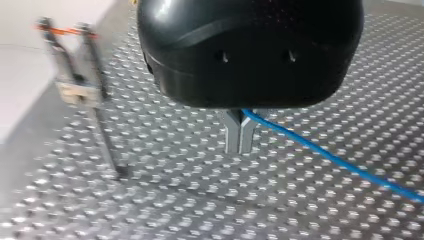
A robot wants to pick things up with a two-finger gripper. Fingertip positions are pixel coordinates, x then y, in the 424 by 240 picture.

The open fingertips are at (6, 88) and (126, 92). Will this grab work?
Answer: No

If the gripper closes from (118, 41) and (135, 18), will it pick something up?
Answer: No

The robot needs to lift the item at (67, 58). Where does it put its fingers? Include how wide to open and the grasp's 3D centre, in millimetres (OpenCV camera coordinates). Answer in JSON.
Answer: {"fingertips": [[36, 63], [116, 61]], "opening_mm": 53, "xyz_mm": [-96, -45, 213]}

